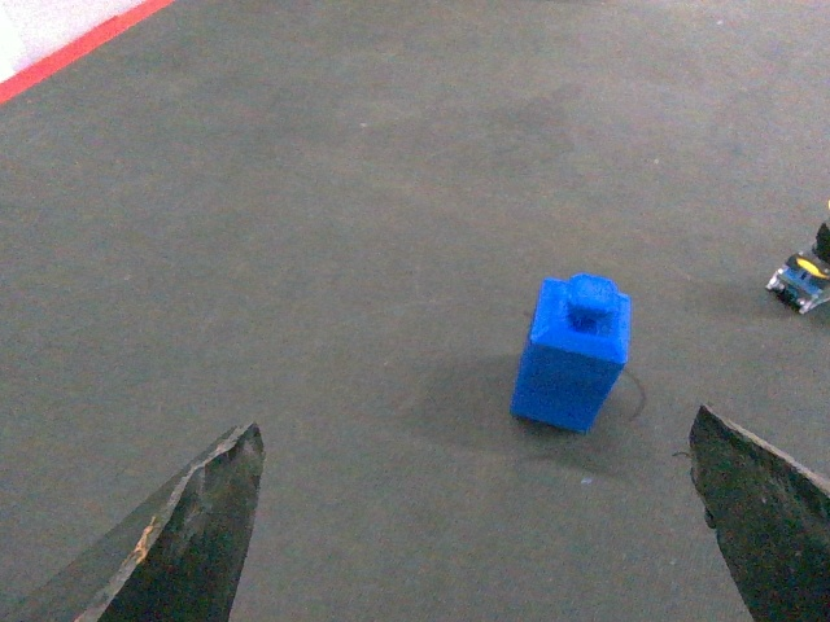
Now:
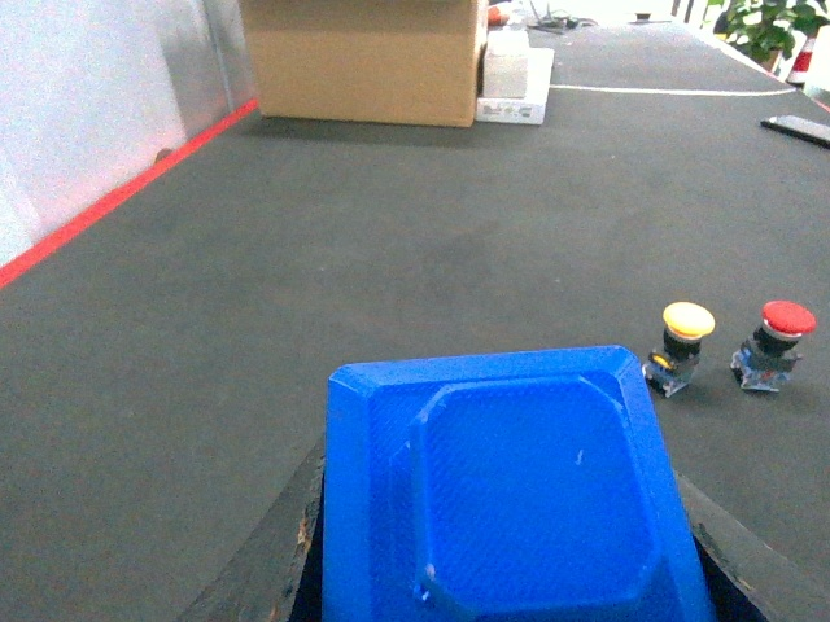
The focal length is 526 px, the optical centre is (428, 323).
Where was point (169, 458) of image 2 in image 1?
[172, 335]
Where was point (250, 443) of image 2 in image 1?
[274, 326]
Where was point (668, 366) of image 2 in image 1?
[819, 273]
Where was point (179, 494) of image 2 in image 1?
[184, 381]
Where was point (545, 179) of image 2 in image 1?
[635, 42]
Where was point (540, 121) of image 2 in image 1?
out of view
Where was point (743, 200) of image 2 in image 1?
out of view
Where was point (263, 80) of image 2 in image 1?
out of view
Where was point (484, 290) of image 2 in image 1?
[564, 166]
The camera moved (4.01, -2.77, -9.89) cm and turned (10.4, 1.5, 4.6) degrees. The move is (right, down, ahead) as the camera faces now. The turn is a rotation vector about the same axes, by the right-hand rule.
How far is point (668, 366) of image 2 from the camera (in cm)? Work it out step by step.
In image 1: (819, 273)
Lens distortion: small
With the camera's turn undone = (819, 273) rotated by (-10.4, -1.5, -4.6) degrees = (794, 339)
Shift in x = 794 − 668 = 126 px
Pixels from centre = 794 − 428 = 366 px
Depth = (focal length × move right − pixels from centre × move ahead) ÷ shift = (526 × 4.01 − 366 × (-9.89)) ÷ 126 = (2109.26 − (-3619.74)) ÷ 126 = 5729 ÷ 126 = 45.5 cm
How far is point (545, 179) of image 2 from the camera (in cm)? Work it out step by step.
In image 1: (635, 42)
Lens distortion: small
With the camera's turn undone = (635, 42) rotated by (-10.4, -1.5, -4.6) degrees = (587, 143)
Shift in x = 587 − 545 = 42 px
Pixels from centre = 587 − 428 = 159 px
Depth = (focal length × move right − pixels from centre × move ahead) ÷ shift = (526 × 4.01 − 159 × (-9.89)) ÷ 42 = (2109.26 − (-1572.51)) ÷ 42 = 3681.77 ÷ 42 = 87.7 cm
